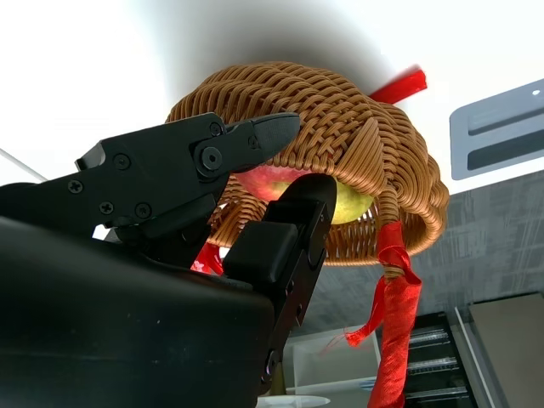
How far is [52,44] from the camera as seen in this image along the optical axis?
0.220 m

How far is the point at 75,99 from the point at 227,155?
22.2 cm

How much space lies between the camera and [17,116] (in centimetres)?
26.0

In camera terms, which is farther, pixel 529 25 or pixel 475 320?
pixel 475 320

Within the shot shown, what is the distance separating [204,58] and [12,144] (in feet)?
0.616

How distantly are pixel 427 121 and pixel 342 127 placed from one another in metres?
0.154

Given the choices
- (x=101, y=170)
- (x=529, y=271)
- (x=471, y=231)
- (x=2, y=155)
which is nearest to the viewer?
(x=101, y=170)

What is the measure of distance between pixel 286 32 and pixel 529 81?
0.590 ft

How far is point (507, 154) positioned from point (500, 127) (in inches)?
1.48

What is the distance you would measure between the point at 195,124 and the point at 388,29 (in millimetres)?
177

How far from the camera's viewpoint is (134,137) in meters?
0.075

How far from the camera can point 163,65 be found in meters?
0.235

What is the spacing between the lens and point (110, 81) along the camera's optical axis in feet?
0.790

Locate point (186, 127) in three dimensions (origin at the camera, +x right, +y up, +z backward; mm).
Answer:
(-22, 19, -83)

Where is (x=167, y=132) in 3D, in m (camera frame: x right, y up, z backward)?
(-0.026, 0.018, -0.080)

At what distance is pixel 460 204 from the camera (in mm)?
1294

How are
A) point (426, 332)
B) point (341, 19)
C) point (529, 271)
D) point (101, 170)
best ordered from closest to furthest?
point (101, 170), point (341, 19), point (529, 271), point (426, 332)

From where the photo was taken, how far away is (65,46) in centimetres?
22.1

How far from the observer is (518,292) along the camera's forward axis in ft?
6.987

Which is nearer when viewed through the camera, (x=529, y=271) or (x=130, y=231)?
(x=130, y=231)

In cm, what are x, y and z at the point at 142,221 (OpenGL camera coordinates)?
(-3.0, -0.3, -7.6)

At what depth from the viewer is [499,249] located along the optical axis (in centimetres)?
161.3

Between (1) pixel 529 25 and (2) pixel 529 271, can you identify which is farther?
(2) pixel 529 271
